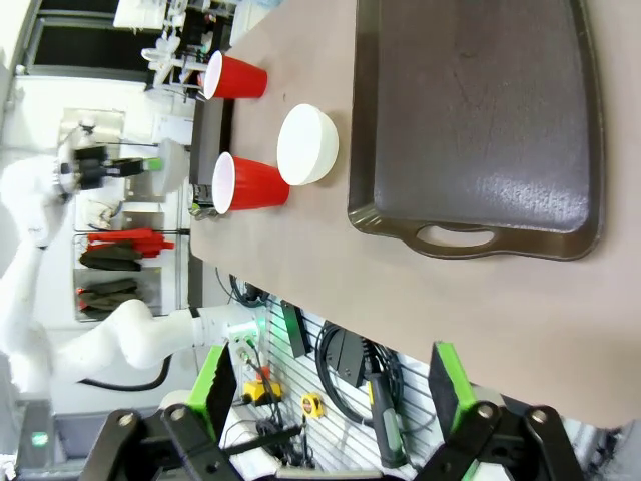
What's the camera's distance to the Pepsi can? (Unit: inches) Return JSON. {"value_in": null}
